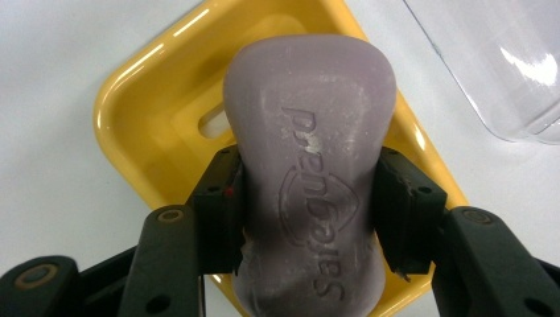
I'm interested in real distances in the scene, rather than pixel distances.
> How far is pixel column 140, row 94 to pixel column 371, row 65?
7.6 cm.
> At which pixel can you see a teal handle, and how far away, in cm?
No teal handle in view.
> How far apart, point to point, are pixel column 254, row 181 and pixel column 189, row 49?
5.0 cm.
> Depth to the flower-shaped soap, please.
No flower-shaped soap in this image.
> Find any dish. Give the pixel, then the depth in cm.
column 139, row 105, 10.2 cm
